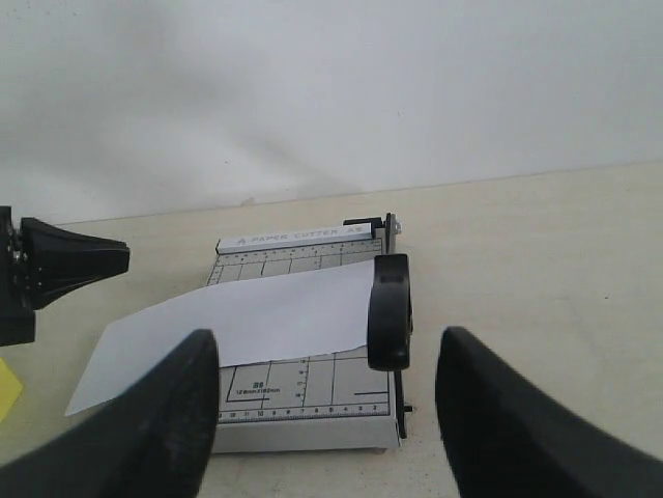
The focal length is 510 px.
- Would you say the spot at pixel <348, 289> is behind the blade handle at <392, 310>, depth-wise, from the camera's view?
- Yep.
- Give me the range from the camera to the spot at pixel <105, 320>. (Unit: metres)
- 0.535 m.
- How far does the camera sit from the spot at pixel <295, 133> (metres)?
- 0.621 m.
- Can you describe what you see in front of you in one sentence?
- A paper cutter with a sheet of white paper lying across it sits on a light wooden surface in front of a plain pale wall, with dark gripper fingers at the bottom and another dark gripper-like tip at the left.
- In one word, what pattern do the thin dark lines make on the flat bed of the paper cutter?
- Grid
